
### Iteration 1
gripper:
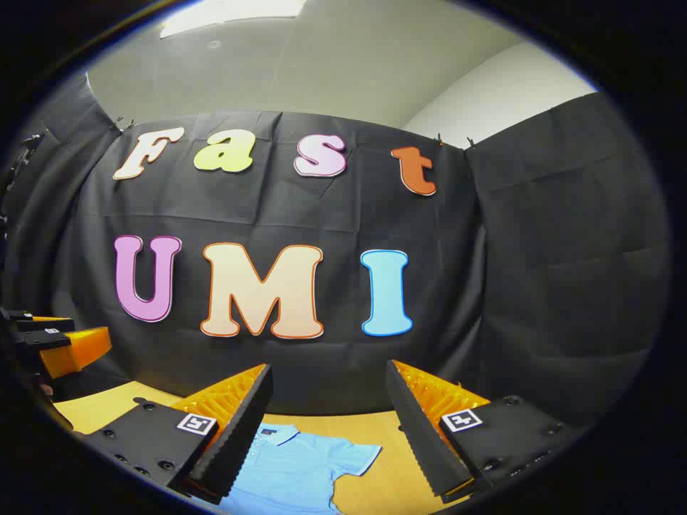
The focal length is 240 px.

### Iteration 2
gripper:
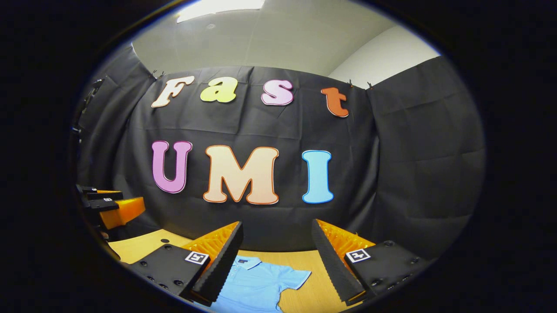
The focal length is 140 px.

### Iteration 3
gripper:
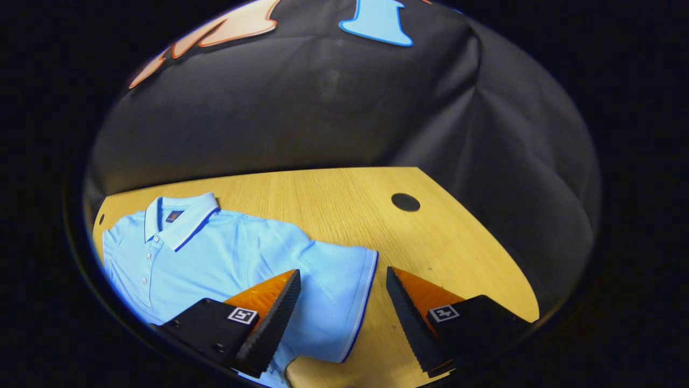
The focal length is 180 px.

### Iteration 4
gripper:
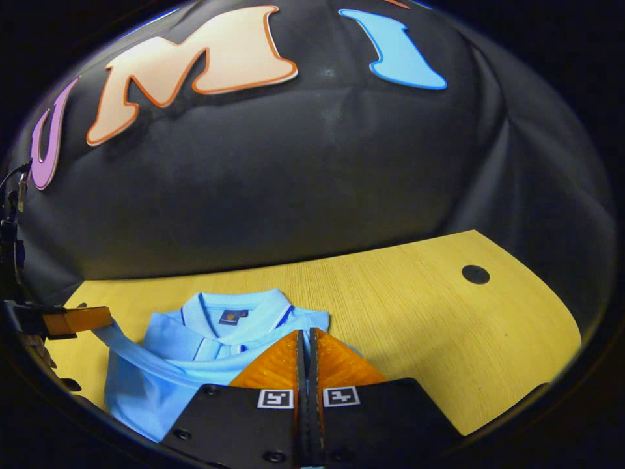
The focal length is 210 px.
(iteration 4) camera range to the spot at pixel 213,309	260 millimeters.
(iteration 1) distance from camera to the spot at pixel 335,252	716 millimeters.
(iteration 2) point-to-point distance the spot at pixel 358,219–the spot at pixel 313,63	2980 millimeters.
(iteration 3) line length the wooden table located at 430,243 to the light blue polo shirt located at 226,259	249 millimeters.
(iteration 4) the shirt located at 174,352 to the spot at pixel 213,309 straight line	99 millimeters.
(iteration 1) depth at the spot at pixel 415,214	850 millimeters.
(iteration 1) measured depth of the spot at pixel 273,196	724 millimeters.
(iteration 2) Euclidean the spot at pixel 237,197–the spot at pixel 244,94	671 millimeters.
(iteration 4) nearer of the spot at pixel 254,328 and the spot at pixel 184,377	The spot at pixel 184,377.
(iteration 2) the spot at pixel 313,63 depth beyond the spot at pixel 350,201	1398 millimeters.
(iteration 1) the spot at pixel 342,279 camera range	693 millimeters.
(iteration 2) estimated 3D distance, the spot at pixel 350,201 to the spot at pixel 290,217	366 millimeters.
